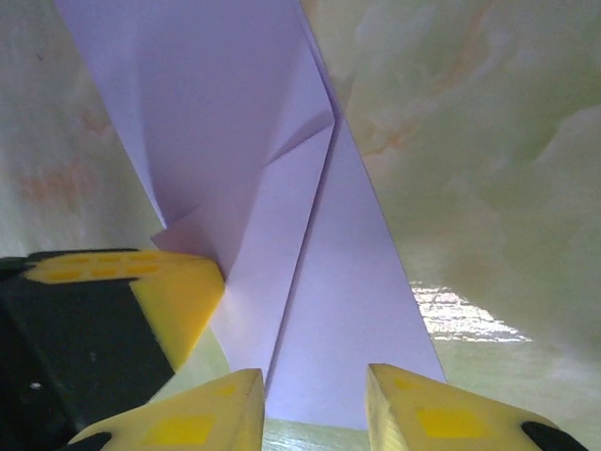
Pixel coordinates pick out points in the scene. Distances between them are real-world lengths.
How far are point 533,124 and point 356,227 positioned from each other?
5.2cm

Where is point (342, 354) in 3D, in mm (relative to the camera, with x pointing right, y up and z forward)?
(15, -45, 138)

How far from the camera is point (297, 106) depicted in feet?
0.377

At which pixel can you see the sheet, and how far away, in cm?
[314, 291], 13.5 cm

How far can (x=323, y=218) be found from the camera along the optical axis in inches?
4.84

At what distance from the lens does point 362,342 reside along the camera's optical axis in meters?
0.130

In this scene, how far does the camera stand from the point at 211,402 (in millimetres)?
74

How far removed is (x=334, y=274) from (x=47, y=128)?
17.6cm

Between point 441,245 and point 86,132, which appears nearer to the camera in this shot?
point 441,245

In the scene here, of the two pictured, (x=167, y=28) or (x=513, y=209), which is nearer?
(x=513, y=209)

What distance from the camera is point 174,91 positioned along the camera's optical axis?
0.468 ft

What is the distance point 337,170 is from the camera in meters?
0.115

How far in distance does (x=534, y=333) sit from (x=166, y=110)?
5.45 inches

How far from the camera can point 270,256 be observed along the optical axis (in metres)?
0.142

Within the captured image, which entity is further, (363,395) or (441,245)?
(363,395)

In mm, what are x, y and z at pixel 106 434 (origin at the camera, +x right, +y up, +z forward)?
(-32, -34, 64)

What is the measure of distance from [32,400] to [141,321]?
0.039 meters

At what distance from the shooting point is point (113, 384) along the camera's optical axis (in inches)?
4.88
